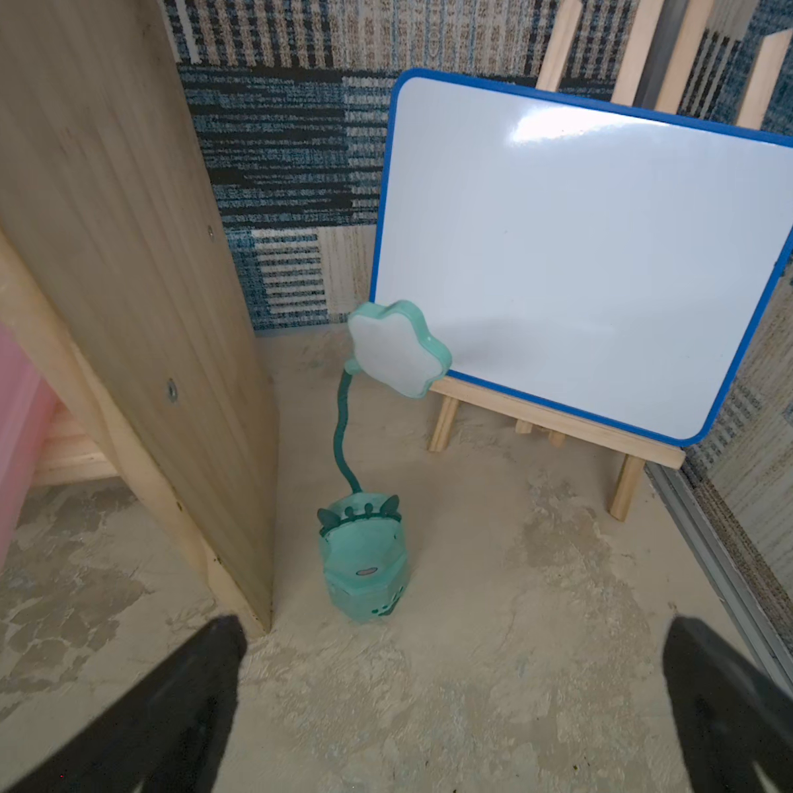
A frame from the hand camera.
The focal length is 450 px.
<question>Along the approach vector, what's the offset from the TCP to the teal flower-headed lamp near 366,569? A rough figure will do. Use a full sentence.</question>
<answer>For the fingertips to be even with the teal flower-headed lamp near 366,569, the arm must advance 6 inches.</answer>
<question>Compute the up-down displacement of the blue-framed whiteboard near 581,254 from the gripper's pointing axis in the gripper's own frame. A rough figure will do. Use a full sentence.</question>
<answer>Measured in the wrist cam image, the blue-framed whiteboard near 581,254's vertical distance from the end effector's aim line is 1 inch up.</answer>
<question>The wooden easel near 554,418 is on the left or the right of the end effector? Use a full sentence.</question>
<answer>To line up with the wooden easel near 554,418, the gripper must shift right.</answer>
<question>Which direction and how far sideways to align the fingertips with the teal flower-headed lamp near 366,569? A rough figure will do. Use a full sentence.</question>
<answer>Laterally, the teal flower-headed lamp near 366,569 lies away from the gripper tips by 2 inches to the left.</answer>
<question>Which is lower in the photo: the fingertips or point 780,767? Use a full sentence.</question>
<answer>In the photo, point 780,767 appears lower than the fingertips.</answer>
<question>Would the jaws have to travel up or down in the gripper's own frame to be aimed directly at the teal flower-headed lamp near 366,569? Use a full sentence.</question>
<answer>In the end effector's frame, the vertical direction toward the teal flower-headed lamp near 366,569 is down.</answer>
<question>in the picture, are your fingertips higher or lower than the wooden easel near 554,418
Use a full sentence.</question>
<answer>In the picture, the fingertips appear lower than the wooden easel near 554,418.</answer>
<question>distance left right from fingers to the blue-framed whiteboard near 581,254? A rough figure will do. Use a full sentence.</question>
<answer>With respect to the gripper tips, the lateral displacement of the blue-framed whiteboard near 581,254 is 4 inches to the right.</answer>
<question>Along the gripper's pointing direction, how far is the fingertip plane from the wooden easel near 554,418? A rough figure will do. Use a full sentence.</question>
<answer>Looking down the gripper's axis, the fingertips are behind the wooden easel near 554,418 by 11 inches.</answer>
